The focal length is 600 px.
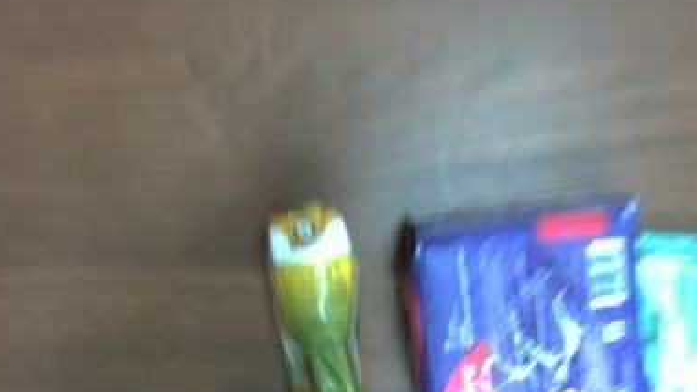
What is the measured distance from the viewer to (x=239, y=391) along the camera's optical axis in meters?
0.353

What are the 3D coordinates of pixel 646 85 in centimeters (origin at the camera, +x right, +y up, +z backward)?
(18.2, 6.8, -35.0)

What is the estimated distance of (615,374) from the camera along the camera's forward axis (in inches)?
11.35

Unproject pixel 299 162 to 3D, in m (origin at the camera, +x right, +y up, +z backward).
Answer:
(-0.027, 0.019, -0.356)

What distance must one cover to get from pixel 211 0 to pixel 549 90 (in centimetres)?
20.3

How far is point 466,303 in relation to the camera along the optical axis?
0.291 m

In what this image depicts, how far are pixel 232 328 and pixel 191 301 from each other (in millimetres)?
28

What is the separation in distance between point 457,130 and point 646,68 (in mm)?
123

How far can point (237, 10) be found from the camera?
1.183ft

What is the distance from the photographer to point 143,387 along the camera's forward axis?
1.165 ft

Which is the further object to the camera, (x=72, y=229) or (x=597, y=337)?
(x=72, y=229)

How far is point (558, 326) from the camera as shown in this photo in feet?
0.944

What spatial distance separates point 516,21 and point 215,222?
0.213 metres

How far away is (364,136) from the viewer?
1.165 feet

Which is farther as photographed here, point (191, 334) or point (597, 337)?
point (191, 334)

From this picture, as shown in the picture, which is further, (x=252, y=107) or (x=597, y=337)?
(x=252, y=107)

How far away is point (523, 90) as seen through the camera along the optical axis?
1.156 ft

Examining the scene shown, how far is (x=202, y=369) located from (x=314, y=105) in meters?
0.167

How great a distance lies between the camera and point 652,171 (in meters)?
0.347

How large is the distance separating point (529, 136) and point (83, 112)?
25.7 centimetres

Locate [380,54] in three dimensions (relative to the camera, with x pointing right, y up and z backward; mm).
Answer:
(20, 83, -357)
